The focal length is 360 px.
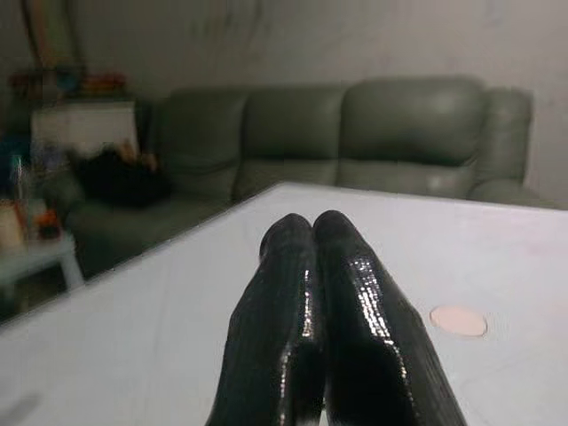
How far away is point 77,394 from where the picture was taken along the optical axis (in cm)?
26.2

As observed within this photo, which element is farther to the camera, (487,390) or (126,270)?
(126,270)

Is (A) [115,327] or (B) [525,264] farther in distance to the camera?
(B) [525,264]

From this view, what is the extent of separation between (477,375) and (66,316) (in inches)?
14.59

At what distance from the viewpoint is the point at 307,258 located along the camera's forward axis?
0.241ft

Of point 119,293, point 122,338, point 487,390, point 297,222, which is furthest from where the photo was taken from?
point 119,293

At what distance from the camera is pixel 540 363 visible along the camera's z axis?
0.283 m

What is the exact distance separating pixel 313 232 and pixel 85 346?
304 mm

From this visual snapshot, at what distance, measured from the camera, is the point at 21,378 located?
27.9cm

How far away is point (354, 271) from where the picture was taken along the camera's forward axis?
6.9 cm

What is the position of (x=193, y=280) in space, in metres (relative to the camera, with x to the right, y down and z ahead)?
(-0.105, 0.083, 0.416)

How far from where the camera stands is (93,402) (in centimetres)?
25.5

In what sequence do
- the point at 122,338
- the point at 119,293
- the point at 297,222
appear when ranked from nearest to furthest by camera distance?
the point at 297,222
the point at 122,338
the point at 119,293

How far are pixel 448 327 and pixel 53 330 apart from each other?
0.362m

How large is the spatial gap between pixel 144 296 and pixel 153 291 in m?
0.013

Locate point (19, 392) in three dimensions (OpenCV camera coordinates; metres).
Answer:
(-0.193, 0.134, 0.265)

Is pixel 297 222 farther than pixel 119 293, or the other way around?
pixel 119 293

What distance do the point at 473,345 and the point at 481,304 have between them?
0.069 m

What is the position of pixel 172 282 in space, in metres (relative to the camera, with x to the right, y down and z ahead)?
(-0.127, 0.085, 0.414)

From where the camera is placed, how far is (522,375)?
271 mm

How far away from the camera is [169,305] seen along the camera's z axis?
0.370m

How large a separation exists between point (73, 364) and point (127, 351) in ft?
0.133

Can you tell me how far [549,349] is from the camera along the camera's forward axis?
0.977 ft
